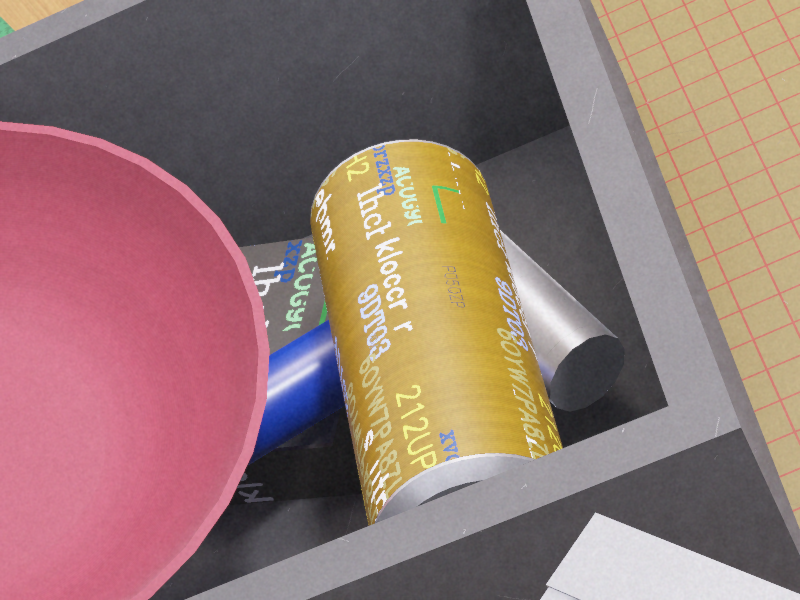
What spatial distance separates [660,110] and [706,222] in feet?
0.19

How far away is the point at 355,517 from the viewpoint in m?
0.69

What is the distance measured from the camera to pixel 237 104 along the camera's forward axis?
2.395 feet

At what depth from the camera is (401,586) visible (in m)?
0.52

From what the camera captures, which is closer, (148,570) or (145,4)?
(148,570)

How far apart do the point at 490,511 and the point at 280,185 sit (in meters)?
0.27

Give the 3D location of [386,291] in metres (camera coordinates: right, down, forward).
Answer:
(-0.004, -0.002, 0.595)

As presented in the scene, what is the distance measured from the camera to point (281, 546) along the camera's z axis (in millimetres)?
690

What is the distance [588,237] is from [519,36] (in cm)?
7.0

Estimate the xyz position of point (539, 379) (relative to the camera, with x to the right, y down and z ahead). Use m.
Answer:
(0.036, 0.021, 0.585)

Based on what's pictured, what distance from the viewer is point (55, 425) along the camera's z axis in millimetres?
649

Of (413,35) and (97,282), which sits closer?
(97,282)

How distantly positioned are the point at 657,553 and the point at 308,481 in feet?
0.96

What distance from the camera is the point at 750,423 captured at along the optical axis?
0.58m

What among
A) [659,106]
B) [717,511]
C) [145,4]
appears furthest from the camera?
[659,106]

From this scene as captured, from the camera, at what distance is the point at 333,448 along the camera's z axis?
67.3 cm

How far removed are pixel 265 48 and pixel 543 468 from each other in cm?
24.5

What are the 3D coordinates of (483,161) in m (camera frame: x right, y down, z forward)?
(0.029, -0.047, 0.765)

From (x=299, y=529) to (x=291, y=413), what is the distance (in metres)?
0.05

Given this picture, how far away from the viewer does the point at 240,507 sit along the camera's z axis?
2.318 feet

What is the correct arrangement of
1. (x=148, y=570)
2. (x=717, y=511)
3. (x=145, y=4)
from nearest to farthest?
(x=717, y=511)
(x=148, y=570)
(x=145, y=4)

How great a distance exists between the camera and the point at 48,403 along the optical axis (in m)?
0.65

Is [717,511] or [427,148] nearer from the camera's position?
[717,511]
